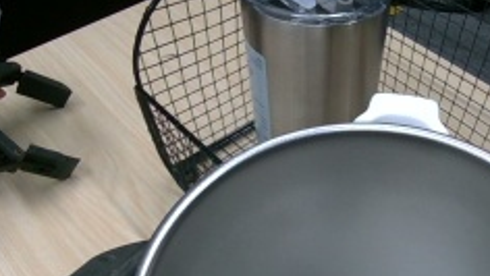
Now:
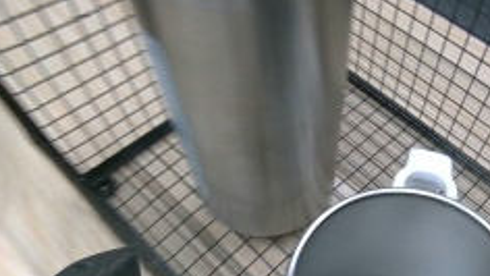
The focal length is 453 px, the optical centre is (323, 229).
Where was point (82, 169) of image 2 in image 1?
[174, 160]
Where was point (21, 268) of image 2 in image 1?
[128, 230]
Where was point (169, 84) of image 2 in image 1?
[262, 86]
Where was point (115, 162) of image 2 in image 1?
[198, 157]
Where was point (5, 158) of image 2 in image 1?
[114, 153]
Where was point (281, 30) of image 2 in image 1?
[339, 50]
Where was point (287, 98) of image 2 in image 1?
[339, 96]
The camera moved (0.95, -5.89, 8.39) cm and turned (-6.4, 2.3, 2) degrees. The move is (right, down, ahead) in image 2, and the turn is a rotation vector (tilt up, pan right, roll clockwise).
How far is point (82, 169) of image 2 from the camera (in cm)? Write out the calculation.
In image 1: (174, 160)
Lens distortion: small
Without the rotation = (174, 160) rotated by (6.4, -2.3, -2) degrees = (146, 112)
Shift in x = 146 - 82 = 64 px
Pixels from centre = 146 - 323 = -177 px
Depth = (focal length * move right - pixels from centre * move ahead) / shift = (453 * 0.95 - (-177) * 8.39) / 64 = (430.35 - (-1485.03)) / 64 = 1915.38 / 64 = 29.9 cm
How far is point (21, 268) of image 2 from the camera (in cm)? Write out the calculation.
In image 1: (128, 230)
Lens distortion: small
Without the rotation = (128, 230) rotated by (6.4, -2.3, -2) degrees = (104, 186)
Shift in x = 104 - 21 = 83 px
Pixels from centre = 104 - 323 = -219 px
Depth = (focal length * move right - pixels from centre * move ahead) / shift = (453 * 0.95 - (-219) * 8.39) / 83 = (430.35 - (-1837.41)) / 83 = 2267.76 / 83 = 27.3 cm
